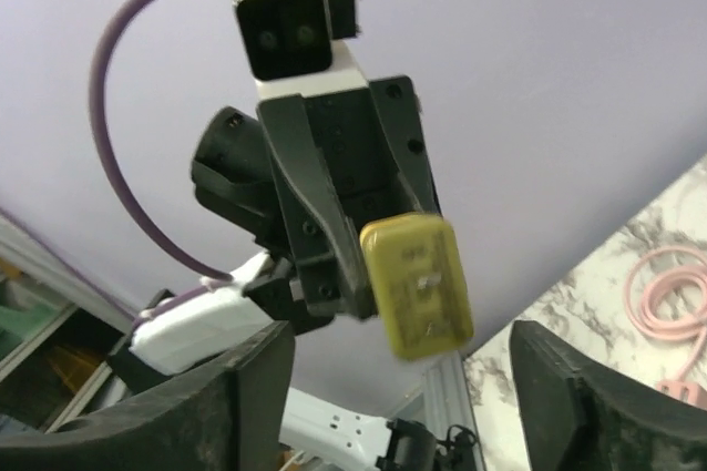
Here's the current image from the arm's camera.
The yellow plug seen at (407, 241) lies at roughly 14 cm from the camera.
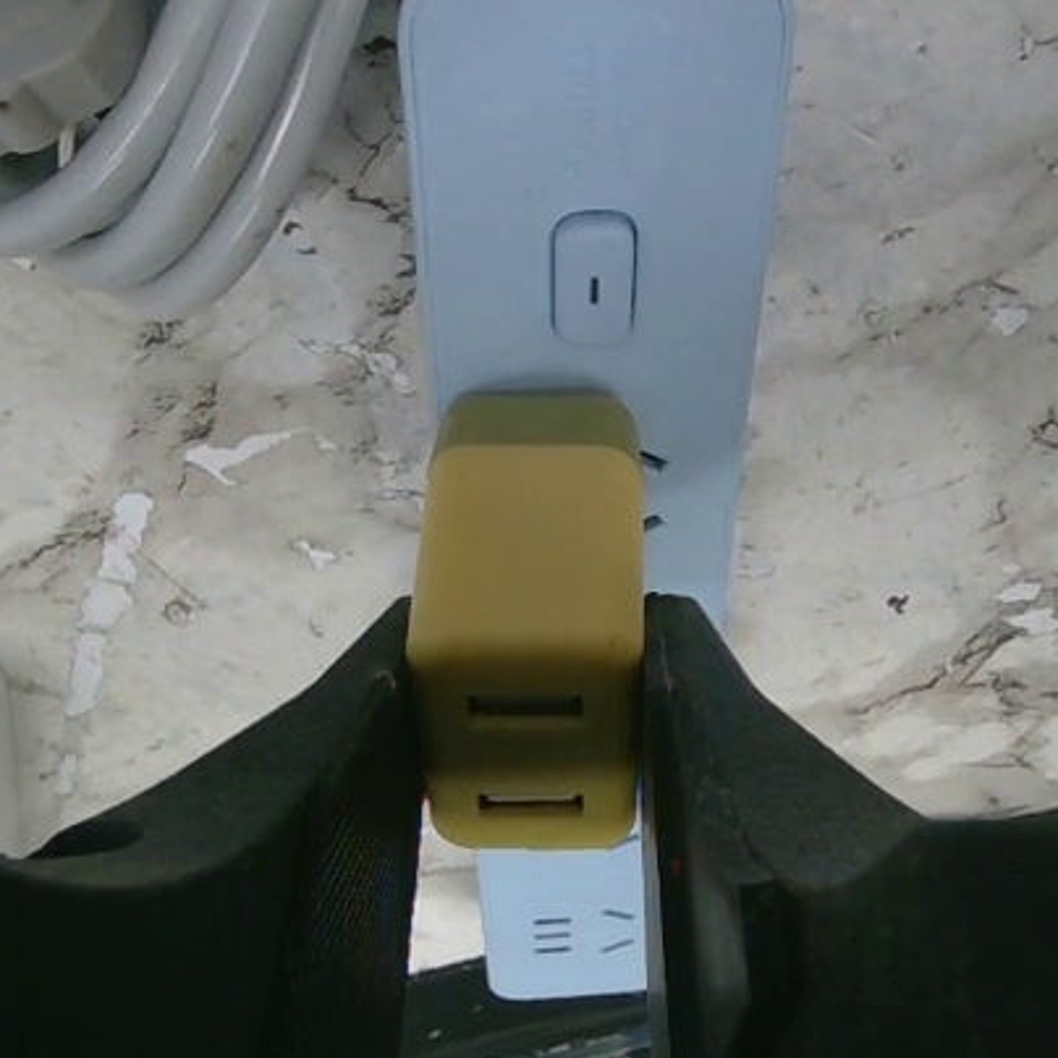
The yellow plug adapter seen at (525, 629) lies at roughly 12 cm from the camera.
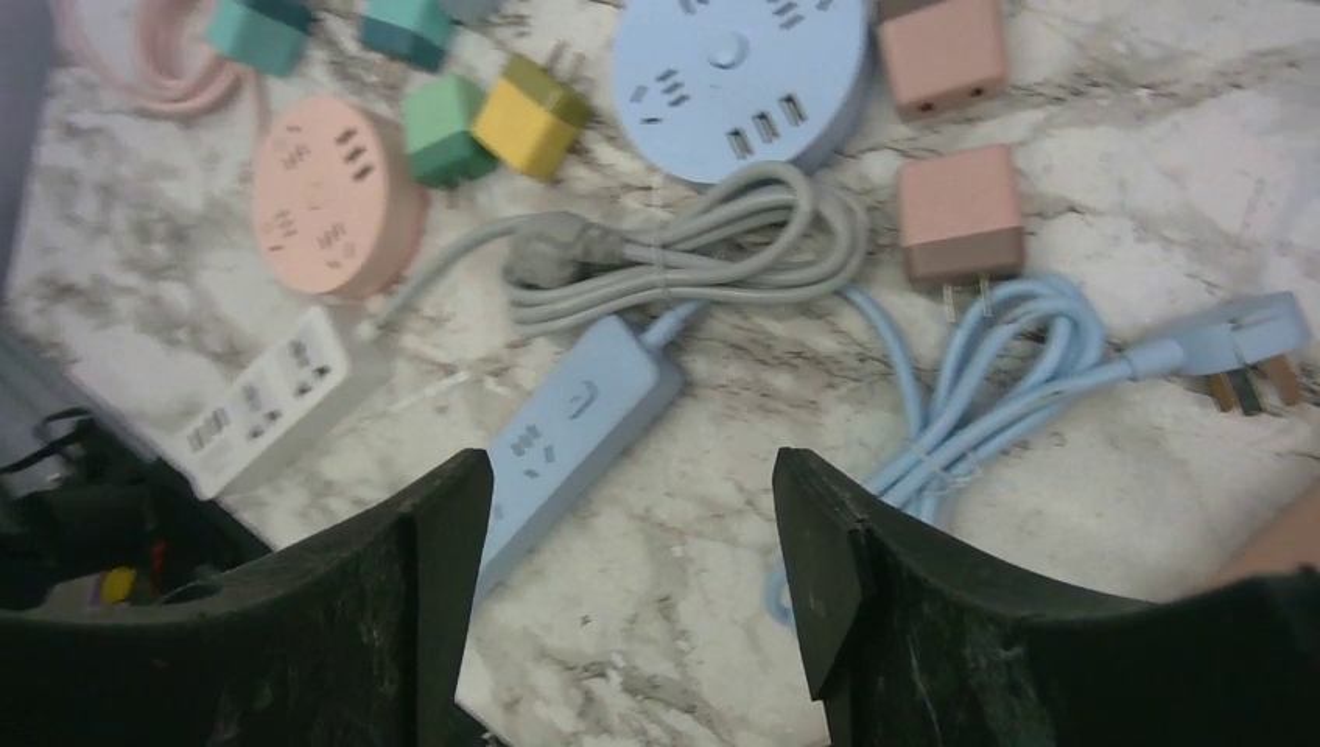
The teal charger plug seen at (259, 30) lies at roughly 38 cm from the camera.
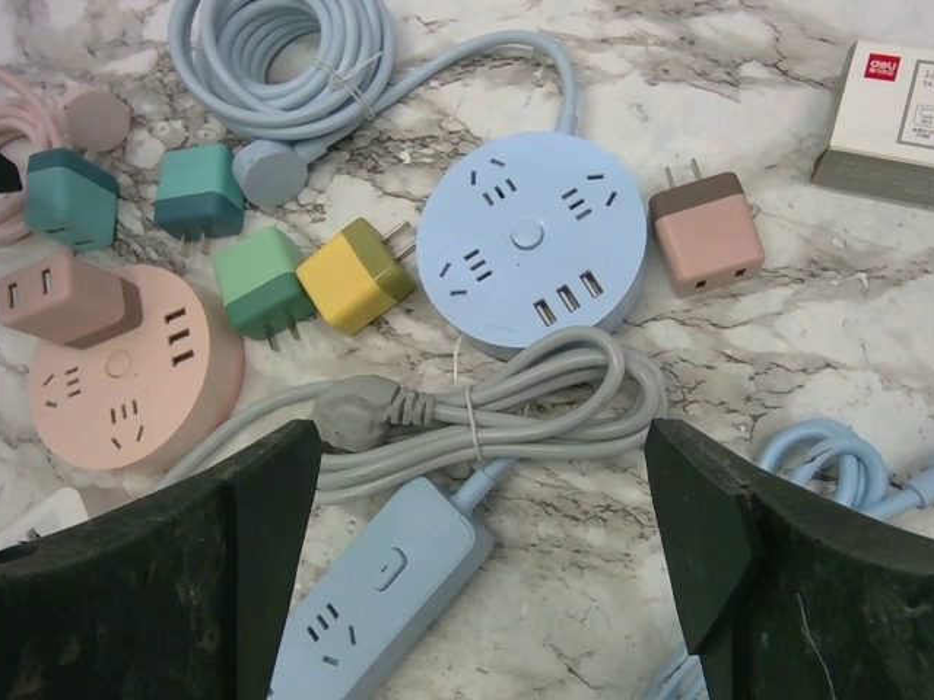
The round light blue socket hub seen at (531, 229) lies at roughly 29 cm from the camera.
